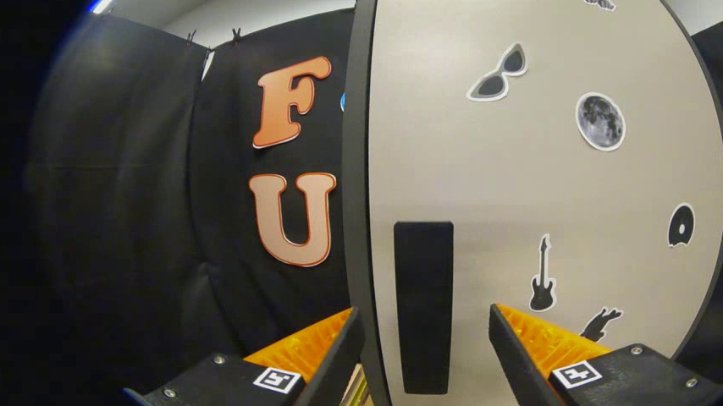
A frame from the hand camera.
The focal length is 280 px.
In the depth comparison of pixel (300,205) and pixel (603,173), the closer one is pixel (603,173).
The picture puts pixel (267,340) at a depth of eighty-one centimetres.
Pixel (384,130) is at a depth of seventeen centimetres.
